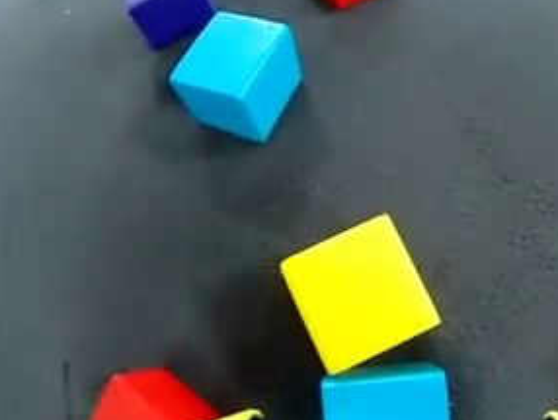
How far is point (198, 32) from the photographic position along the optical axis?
17.2cm

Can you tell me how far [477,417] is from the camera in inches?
4.15

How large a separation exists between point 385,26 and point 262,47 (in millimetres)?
60

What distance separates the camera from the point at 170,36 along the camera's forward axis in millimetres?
169

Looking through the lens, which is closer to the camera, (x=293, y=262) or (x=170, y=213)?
(x=293, y=262)

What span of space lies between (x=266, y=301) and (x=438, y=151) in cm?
7.7

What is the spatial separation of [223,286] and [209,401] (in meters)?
0.039

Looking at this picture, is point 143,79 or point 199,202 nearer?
point 199,202

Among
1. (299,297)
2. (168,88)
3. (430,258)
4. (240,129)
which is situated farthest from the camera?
(168,88)

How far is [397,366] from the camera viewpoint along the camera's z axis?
0.109 metres

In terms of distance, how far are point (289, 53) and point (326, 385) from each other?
0.103 m

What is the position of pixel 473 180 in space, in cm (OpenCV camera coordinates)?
(6.4, -1.1, 12.7)

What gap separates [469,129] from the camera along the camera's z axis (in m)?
0.132

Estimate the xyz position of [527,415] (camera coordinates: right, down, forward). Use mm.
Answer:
(76, 65, 101)

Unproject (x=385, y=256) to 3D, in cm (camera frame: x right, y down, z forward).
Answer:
(2.6, 1.1, 9.7)

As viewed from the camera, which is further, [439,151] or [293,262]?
[439,151]

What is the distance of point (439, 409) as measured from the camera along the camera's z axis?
84 mm

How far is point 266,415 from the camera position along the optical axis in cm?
12.2

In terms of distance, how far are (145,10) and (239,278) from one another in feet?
0.375

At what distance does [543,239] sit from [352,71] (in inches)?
3.66

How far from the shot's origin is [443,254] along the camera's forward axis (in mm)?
122

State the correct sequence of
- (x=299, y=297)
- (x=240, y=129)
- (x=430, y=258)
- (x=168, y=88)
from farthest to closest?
(x=168, y=88)
(x=240, y=129)
(x=430, y=258)
(x=299, y=297)

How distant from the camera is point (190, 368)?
0.132 metres
